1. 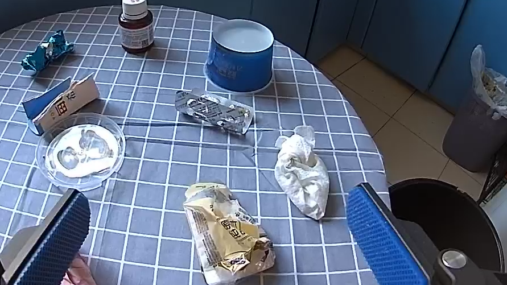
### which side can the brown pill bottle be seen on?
left

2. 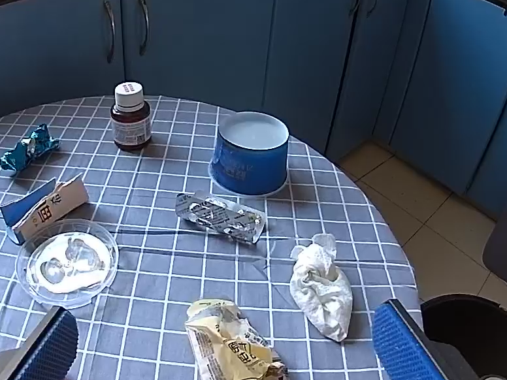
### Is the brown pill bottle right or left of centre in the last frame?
left

